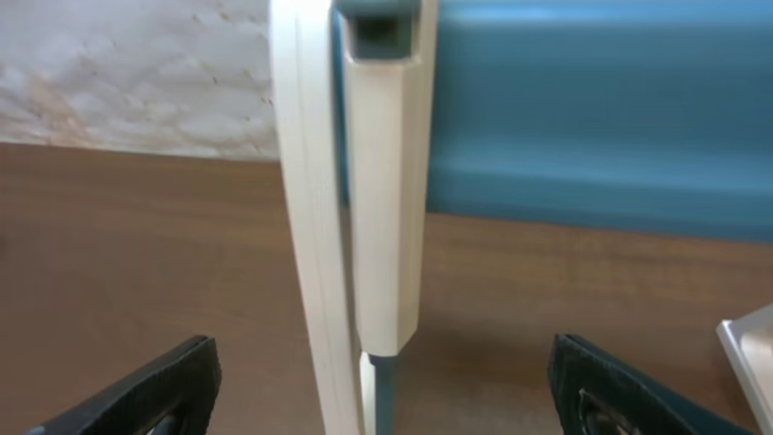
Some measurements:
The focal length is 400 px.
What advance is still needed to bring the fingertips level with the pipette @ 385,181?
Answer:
0.041 m.
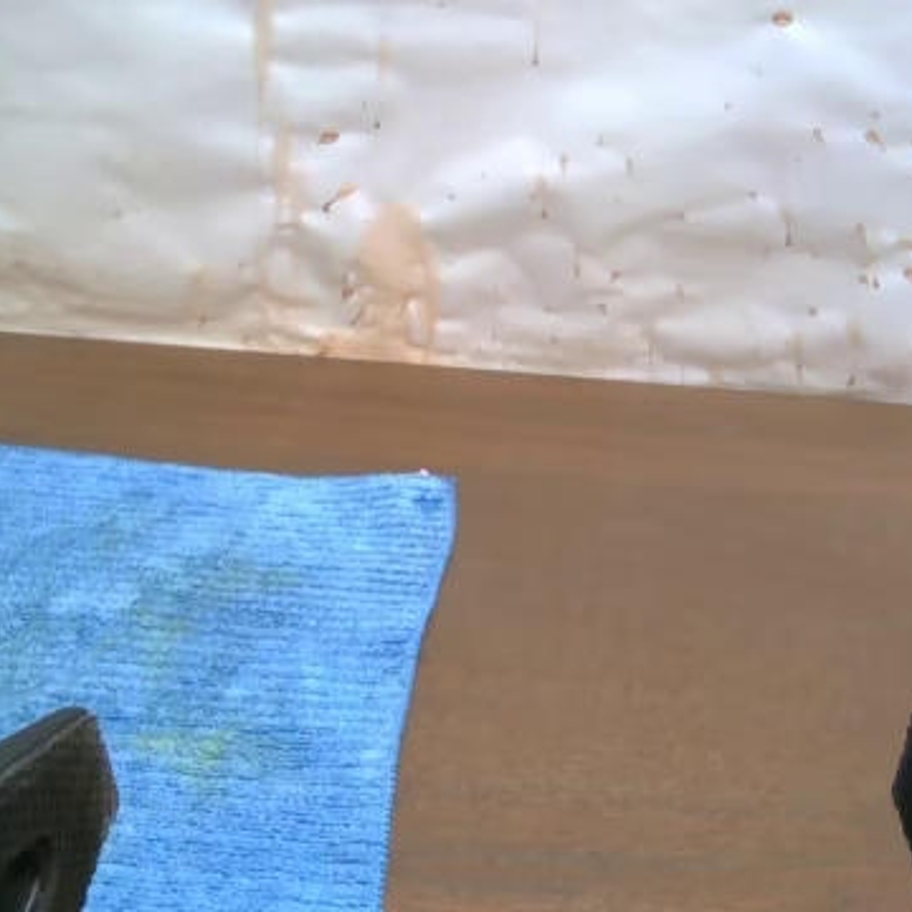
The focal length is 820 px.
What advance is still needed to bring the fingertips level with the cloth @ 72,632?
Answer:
0.197 m.
